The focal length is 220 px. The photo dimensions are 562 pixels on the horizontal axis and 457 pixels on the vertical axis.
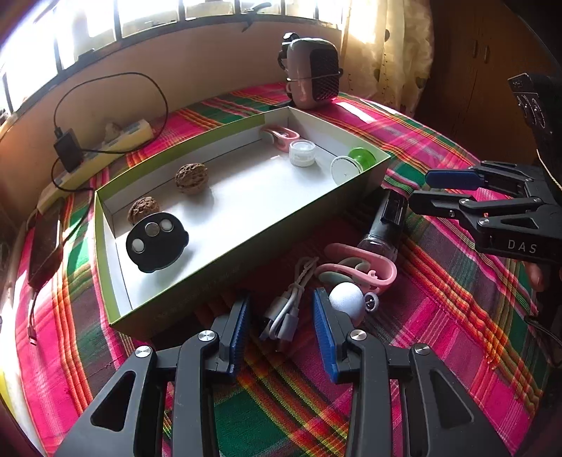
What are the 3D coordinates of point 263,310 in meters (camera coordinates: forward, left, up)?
(0.124, 0.010, -0.042)

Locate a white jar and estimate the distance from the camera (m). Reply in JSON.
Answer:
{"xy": [301, 153], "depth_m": 0.197}

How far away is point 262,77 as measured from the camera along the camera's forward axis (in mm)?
455

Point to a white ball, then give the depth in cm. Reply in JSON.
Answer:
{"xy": [346, 300], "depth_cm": 10.4}

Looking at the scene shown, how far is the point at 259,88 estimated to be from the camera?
0.443 m

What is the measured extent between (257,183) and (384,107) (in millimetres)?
393

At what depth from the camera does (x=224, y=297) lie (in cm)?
12.8

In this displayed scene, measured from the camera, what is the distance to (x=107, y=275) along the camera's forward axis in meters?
0.106

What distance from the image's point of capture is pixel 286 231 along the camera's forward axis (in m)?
0.129

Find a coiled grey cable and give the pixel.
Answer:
(288, 327)

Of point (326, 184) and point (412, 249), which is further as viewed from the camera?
point (326, 184)

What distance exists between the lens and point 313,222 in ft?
0.478

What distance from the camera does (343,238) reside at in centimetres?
15.5

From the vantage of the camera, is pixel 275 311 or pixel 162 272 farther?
pixel 162 272

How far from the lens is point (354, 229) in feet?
0.525

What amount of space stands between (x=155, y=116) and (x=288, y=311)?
1.578ft

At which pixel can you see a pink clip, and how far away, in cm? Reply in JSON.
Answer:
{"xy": [356, 273], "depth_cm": 11.9}

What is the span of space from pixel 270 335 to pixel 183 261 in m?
0.082

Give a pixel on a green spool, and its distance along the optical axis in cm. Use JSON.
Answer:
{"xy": [351, 163], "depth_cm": 16.1}

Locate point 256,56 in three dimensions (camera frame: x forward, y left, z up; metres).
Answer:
(0.399, 0.062, 0.459)

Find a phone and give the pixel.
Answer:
(44, 243)

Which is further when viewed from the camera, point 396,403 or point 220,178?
point 220,178

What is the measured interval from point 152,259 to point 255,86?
527mm
